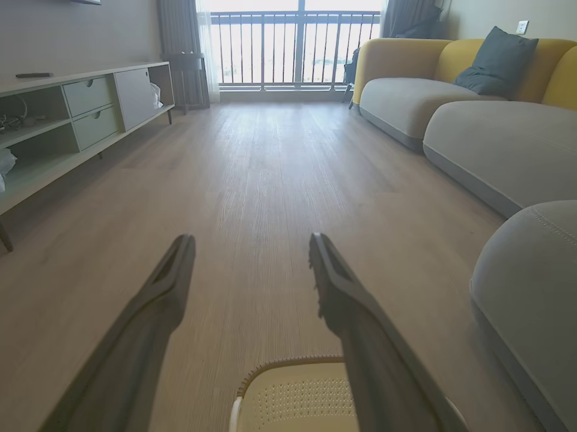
Input: does point (236, 323) sit further than 400 millimeters away from the lens
[1] Yes [2] No
Output: [1]
Input: does the balcony railing located at (293, 47) sit further than 7000 millimeters away from the lens
[1] No [2] Yes
Output: [1]
Input: does point (381, 44) sit further than 3000 millimeters away from the lens
[1] Yes [2] No
Output: [2]
Input: does point (59, 222) sit further than 2000 millimeters away from the lens
[1] Yes [2] No
Output: [2]
